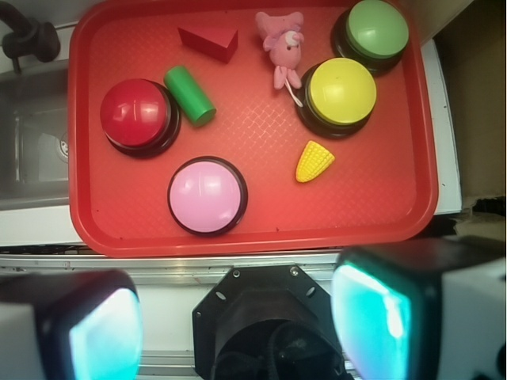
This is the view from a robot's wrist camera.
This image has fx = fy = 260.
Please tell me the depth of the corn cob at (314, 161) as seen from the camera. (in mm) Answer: 273 millimeters
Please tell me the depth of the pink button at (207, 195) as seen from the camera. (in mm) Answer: 258 millimeters
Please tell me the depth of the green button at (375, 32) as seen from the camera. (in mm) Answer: 262 millimeters
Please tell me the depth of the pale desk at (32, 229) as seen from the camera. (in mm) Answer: 286 millimeters
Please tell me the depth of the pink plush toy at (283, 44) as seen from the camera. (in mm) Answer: 265 millimeters
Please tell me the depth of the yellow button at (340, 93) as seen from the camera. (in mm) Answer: 260 millimeters
